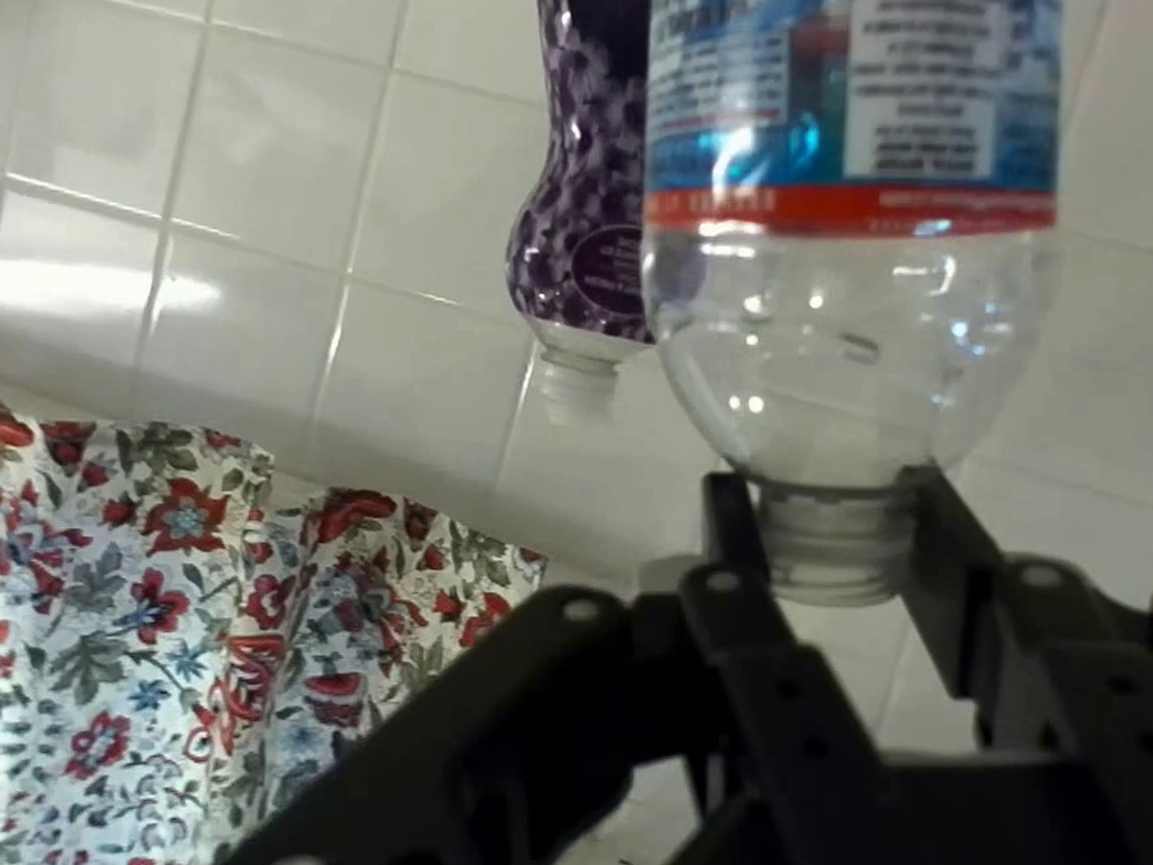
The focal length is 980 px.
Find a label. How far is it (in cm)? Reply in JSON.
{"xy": [854, 43], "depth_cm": 13.3}
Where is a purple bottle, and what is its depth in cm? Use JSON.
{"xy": [575, 236], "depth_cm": 30.3}
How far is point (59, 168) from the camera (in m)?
0.554
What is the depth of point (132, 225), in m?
0.546
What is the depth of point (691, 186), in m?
0.148
